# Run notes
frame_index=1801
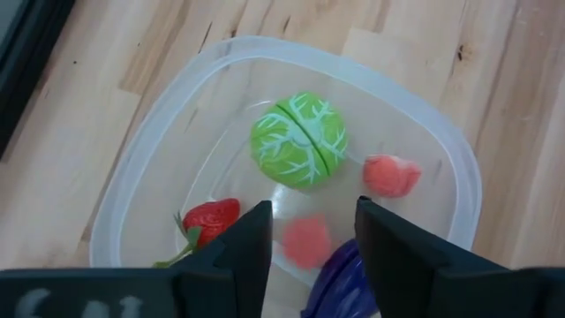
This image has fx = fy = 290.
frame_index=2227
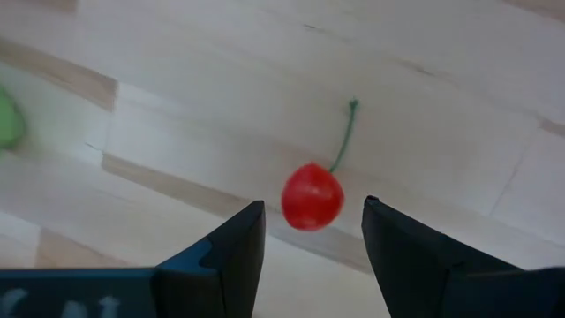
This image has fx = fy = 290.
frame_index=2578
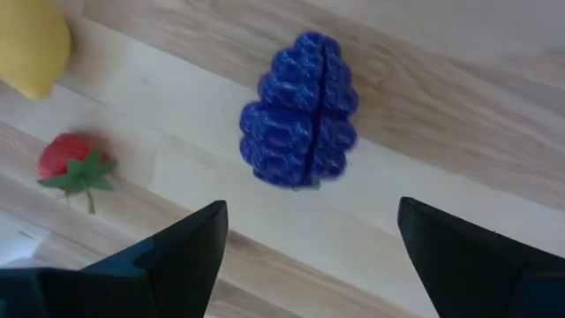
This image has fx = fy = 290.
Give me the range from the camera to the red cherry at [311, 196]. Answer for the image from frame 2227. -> Depth: 0.107m.
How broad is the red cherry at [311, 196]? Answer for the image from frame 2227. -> roughly 0.025m
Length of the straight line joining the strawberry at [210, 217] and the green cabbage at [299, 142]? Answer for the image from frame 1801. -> My estimate is 0.065m.
